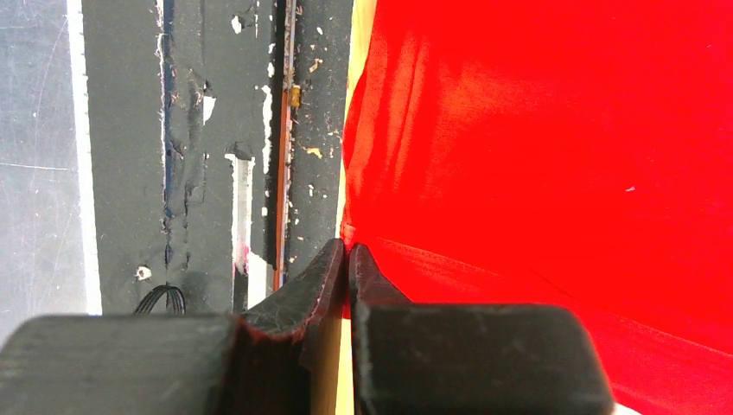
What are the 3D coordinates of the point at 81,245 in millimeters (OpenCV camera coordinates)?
(-177, 26, 232)

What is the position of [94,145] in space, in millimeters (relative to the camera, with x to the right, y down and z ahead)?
(-157, -35, 215)

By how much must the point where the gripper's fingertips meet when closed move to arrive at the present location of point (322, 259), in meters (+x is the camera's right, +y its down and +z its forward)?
(-0.007, -0.001, -0.031)

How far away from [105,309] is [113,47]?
0.16m

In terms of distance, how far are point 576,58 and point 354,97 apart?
0.286 feet

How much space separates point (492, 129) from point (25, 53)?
268 mm

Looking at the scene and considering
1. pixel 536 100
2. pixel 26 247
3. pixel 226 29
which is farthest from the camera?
pixel 26 247

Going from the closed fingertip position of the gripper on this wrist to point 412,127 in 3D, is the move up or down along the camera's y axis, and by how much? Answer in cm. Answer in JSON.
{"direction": "up", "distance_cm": 5.1}

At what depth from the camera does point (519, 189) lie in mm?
153

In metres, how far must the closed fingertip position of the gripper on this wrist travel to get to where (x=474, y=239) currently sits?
0.05

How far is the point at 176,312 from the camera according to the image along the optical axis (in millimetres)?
214

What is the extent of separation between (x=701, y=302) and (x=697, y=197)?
0.134ft

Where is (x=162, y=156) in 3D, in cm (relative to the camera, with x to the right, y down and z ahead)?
(-11.1, -2.7, 20.3)

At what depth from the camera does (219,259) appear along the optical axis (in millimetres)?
206

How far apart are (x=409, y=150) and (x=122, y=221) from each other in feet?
0.58

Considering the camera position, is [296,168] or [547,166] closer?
[547,166]

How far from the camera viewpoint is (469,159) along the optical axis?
0.16 meters

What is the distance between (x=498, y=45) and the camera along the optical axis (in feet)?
0.48

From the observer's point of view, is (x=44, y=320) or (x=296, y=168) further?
(x=296, y=168)

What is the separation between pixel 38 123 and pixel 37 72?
0.03m

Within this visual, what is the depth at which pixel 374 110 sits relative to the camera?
6.09 inches

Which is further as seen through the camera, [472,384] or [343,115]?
[343,115]

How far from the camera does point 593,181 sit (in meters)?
0.15

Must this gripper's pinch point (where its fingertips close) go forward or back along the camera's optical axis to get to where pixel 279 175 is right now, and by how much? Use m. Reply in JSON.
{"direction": "forward", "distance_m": 0.054}

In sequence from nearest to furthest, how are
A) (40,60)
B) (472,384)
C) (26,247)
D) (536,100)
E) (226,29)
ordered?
(472,384)
(536,100)
(226,29)
(40,60)
(26,247)

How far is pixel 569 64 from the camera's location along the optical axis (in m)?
0.14

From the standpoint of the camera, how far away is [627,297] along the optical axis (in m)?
0.15
